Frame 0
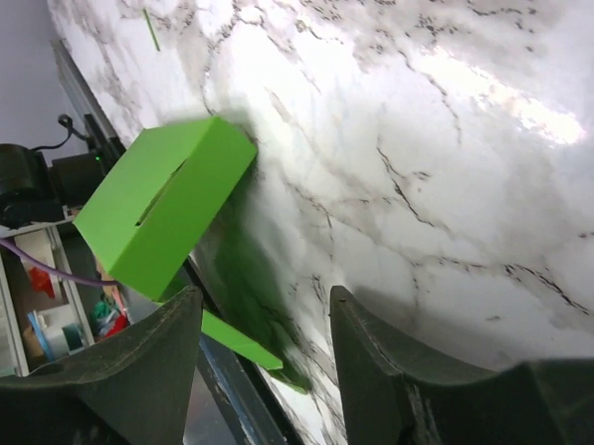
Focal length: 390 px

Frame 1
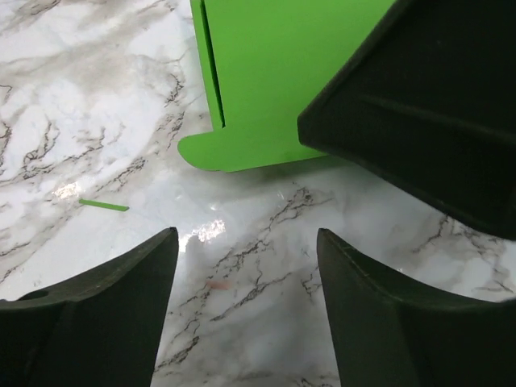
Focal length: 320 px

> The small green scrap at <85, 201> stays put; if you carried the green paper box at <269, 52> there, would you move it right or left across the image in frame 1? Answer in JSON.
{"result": "left"}
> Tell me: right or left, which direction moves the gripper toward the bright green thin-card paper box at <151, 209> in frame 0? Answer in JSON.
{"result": "left"}
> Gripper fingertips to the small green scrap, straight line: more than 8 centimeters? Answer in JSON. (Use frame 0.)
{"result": true}
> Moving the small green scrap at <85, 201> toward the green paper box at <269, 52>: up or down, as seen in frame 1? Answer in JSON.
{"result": "up"}
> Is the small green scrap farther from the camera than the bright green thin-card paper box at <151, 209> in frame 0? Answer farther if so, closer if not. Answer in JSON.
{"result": "farther"}
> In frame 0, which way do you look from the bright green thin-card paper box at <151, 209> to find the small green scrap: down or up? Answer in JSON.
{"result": "up"}
